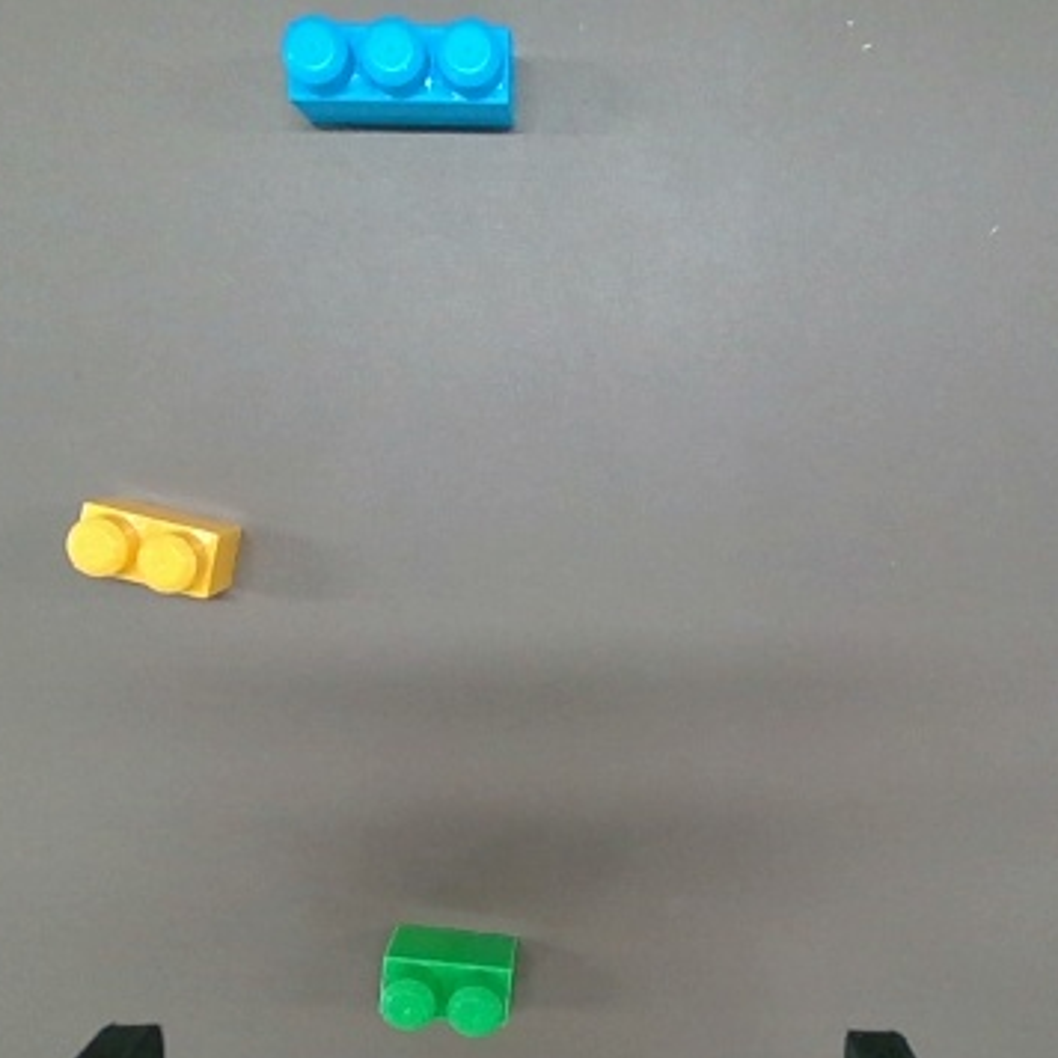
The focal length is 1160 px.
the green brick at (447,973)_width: 6.4 centimeters
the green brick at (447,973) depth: 55.4 centimeters
